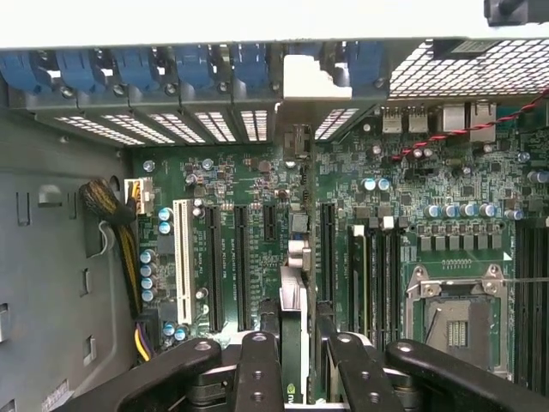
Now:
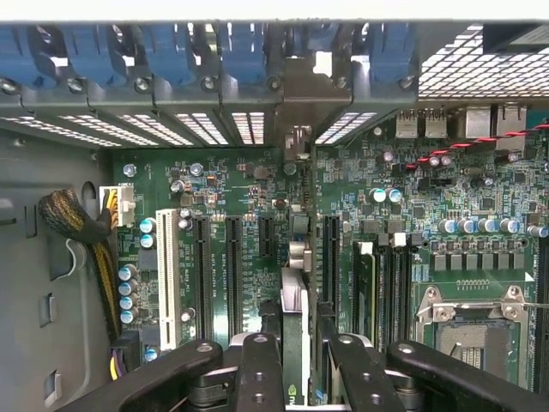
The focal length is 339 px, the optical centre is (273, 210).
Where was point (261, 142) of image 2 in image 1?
[264, 138]
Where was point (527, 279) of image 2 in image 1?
[505, 258]
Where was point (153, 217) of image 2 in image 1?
[170, 206]
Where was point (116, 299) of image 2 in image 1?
[138, 279]
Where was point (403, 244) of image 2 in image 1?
[391, 226]
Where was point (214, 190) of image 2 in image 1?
[224, 183]
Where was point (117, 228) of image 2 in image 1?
[139, 217]
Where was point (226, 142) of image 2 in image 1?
[233, 139]
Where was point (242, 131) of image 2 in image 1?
[248, 129]
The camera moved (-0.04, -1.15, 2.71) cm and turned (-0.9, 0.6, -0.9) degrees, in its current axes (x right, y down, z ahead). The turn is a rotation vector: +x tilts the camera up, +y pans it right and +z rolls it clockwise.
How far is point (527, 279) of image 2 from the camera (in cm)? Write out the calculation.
In image 1: (505, 258)
Lens distortion: small
With the camera's turn undone = (505, 258) rotated by (0.9, -0.6, 0.9) degrees = (499, 256)
Parallax in x = 499 - 527 = -28 px
Pixels from centre = 499 - 273 = 226 px
Depth = (focal length · move right - pixels from centre · move ahead) / parallax = (339 · (-0.04) - 226 · 2.71) / (-28) = (-13.56 - 612.46) / (-28) = -626.02 / (-28) = 22.4 cm
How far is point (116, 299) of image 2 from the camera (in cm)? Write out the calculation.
In image 1: (138, 279)
Lens distortion: small
With the camera's turn undone = (138, 279) rotated by (0.9, -0.6, 0.9) degrees = (133, 272)
Parallax in y = 272 - 299 = -27 px
Pixels from centre = 272 - 210 = 62 px
Depth = (focal length · move down - pixels from centre · move ahead) / parallax = (339 · (-1.15) - 62 · 2.71) / (-27) = (-389.85 - 168.02) / (-27) = -557.87 / (-27) = 20.7 cm
